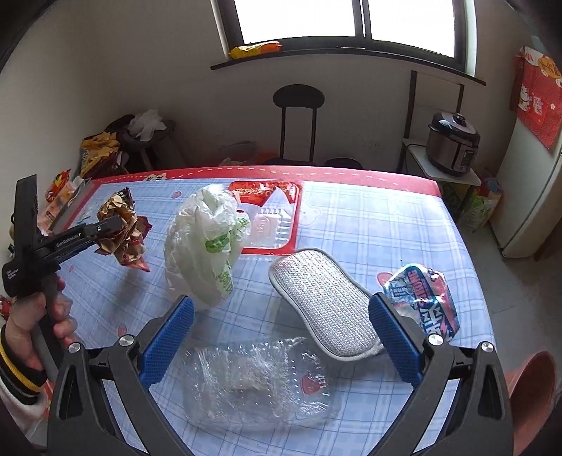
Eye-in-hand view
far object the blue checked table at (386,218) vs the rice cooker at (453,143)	the rice cooker
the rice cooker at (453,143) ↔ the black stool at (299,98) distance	0.731 metres
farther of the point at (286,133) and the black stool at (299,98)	the point at (286,133)
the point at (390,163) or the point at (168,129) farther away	the point at (390,163)
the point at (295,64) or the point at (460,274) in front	the point at (460,274)
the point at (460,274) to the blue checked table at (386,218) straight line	0.153 metres
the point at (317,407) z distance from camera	0.161 metres
